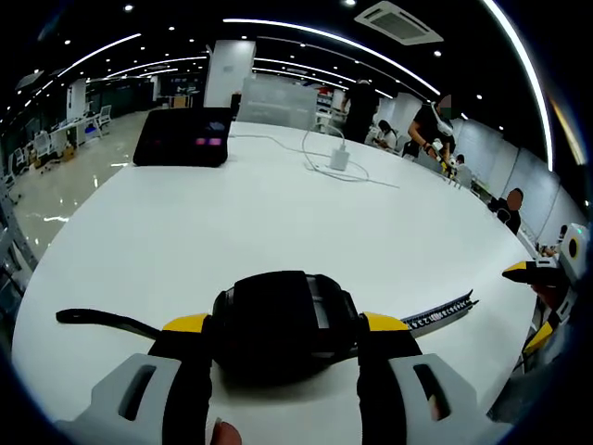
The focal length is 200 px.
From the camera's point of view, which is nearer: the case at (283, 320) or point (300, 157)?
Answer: The case at (283, 320).
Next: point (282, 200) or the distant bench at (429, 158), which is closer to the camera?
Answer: Point (282, 200).
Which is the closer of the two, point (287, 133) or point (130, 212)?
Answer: Point (130, 212).
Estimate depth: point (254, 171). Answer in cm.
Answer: About 40.0 cm.
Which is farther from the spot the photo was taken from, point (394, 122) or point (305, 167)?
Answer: Point (394, 122).
